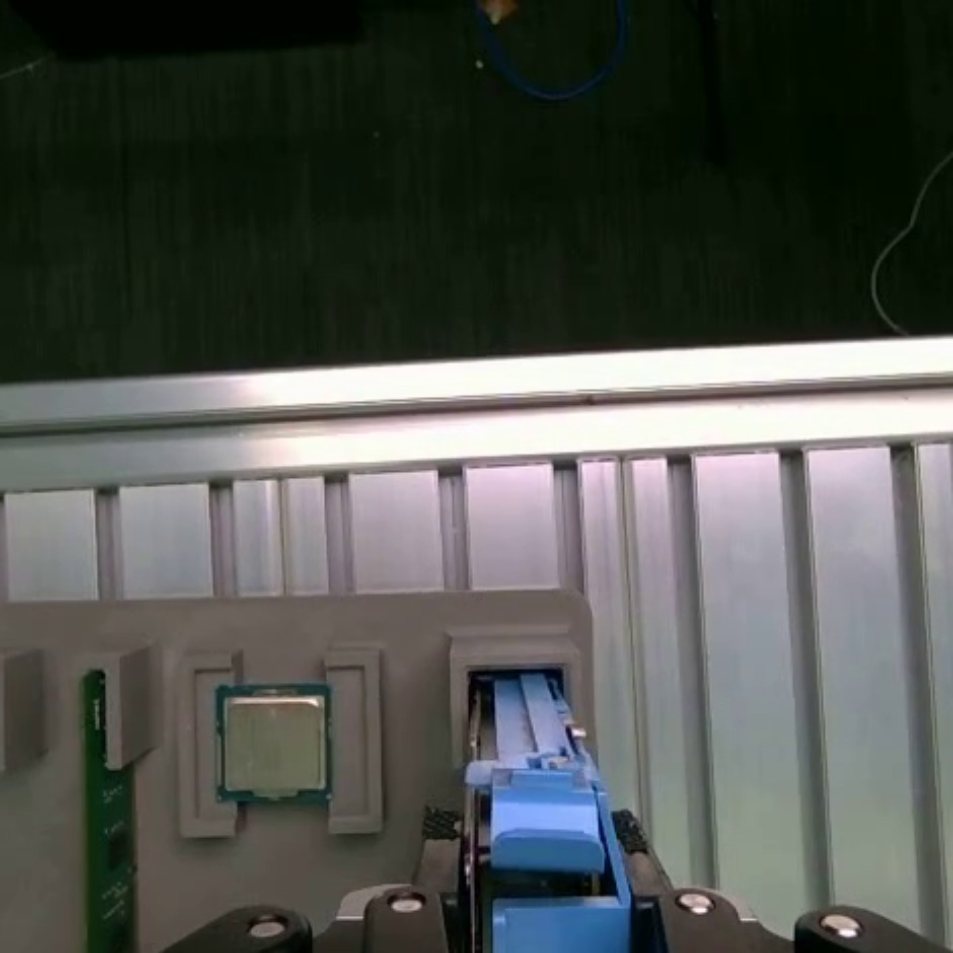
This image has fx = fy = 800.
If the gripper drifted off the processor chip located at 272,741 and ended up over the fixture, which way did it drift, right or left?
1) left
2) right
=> 1
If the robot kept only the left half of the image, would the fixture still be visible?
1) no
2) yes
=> 2
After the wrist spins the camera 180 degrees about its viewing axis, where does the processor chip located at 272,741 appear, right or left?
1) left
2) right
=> 2
